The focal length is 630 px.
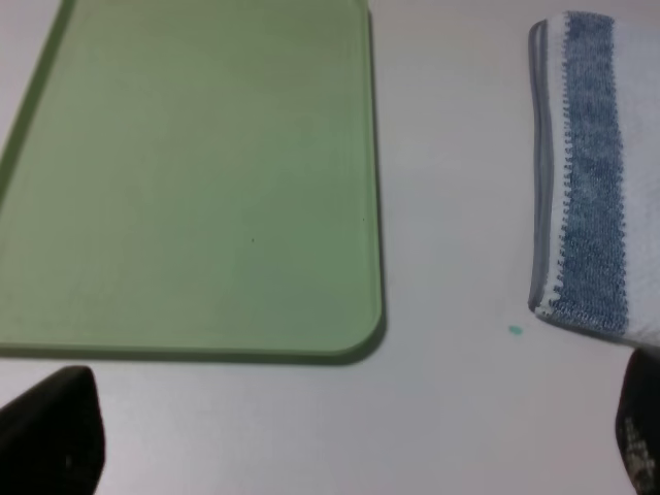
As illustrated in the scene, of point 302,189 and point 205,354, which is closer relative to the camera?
point 205,354

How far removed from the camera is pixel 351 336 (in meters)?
0.387

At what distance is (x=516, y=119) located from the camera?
0.502 meters

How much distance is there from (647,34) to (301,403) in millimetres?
442

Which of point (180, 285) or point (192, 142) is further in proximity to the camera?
point (192, 142)

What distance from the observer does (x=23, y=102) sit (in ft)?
1.572

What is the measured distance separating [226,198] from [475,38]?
274 mm

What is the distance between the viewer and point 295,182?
17.85 inches

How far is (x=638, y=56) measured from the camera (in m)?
0.532

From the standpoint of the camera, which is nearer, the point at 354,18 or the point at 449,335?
the point at 449,335

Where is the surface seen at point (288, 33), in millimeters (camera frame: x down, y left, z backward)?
(-183, 35, -544)

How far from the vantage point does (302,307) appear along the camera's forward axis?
1.302 ft

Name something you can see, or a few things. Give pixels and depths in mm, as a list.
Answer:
- tray (197, 175): 452 mm

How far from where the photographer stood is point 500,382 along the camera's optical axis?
1.237 feet

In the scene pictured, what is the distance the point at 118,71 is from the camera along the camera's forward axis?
50.6 cm

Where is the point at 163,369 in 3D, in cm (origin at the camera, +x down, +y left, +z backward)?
(7.3, 9.7, -37.1)

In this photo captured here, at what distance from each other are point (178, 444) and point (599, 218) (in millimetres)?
312

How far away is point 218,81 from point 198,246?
159 mm
